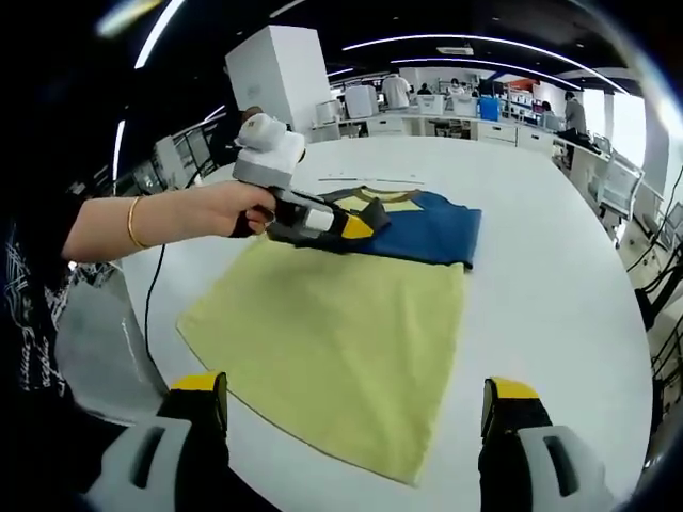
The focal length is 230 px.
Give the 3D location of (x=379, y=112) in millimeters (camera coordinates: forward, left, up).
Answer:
(2131, -326, 1894)

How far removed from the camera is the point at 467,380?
0.16 meters

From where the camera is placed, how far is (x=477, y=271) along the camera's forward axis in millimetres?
243

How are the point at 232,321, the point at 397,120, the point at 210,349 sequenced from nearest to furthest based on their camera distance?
the point at 210,349
the point at 232,321
the point at 397,120

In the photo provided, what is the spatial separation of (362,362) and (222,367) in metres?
0.16

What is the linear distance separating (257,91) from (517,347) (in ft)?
11.33

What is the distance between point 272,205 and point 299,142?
0.236ft

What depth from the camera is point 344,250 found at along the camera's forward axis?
0.32 m

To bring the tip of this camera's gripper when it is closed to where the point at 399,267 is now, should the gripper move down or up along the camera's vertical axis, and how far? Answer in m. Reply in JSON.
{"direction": "up", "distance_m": 0.063}

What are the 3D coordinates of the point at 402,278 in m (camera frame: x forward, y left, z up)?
(0.257, -0.060, -0.006)

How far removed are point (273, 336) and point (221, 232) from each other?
0.13 metres

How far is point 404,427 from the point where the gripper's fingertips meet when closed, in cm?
7.2

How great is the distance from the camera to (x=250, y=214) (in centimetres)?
22.2

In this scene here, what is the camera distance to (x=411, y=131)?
212.6 centimetres

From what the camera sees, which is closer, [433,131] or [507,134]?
[507,134]

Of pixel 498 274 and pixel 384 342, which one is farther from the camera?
pixel 498 274

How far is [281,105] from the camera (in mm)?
2133

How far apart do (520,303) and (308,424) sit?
9.58 inches

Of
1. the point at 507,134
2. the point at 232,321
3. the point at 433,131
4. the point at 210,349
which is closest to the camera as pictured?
the point at 210,349

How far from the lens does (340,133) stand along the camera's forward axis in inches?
121.82

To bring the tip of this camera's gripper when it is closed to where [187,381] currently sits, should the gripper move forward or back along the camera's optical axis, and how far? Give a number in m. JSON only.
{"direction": "back", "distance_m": 0.051}

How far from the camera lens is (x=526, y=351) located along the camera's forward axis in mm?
157

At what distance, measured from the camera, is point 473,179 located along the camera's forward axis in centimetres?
44.0

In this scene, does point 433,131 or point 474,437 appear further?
point 433,131

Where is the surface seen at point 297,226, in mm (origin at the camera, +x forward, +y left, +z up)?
(239, 60, 52)

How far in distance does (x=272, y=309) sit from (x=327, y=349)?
0.305ft

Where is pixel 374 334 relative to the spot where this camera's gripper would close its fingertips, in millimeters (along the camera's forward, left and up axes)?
(84, -10, -3)
